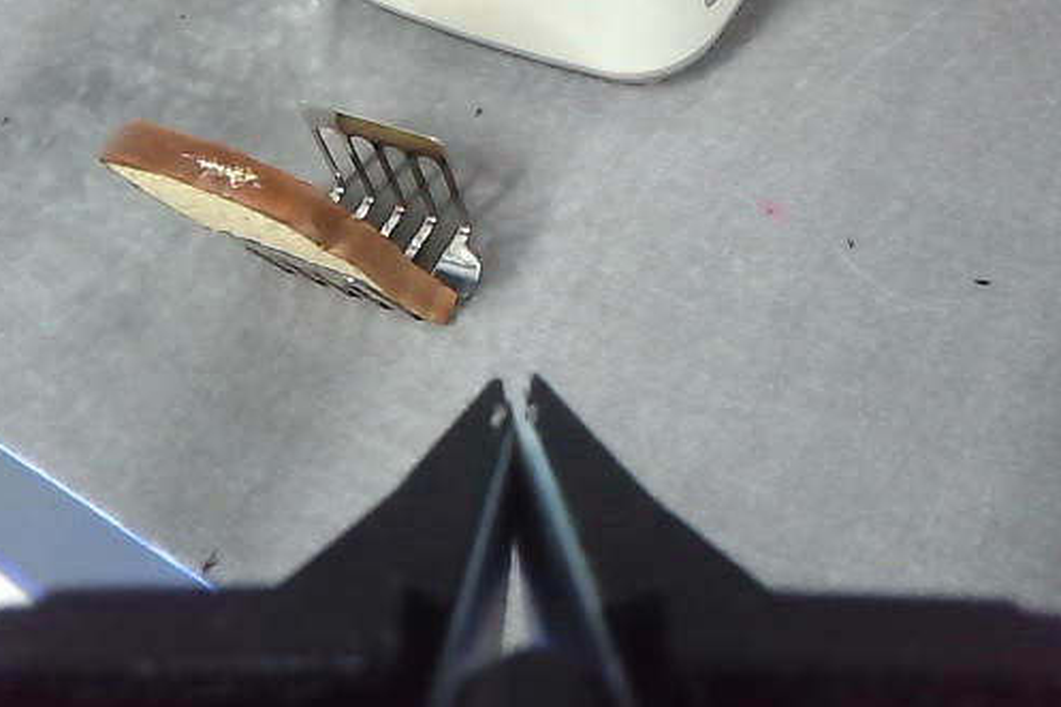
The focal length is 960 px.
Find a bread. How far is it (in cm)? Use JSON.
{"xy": [216, 186], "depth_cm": 33.7}
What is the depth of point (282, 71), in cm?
55.2
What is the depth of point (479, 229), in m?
0.471
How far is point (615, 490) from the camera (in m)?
0.097
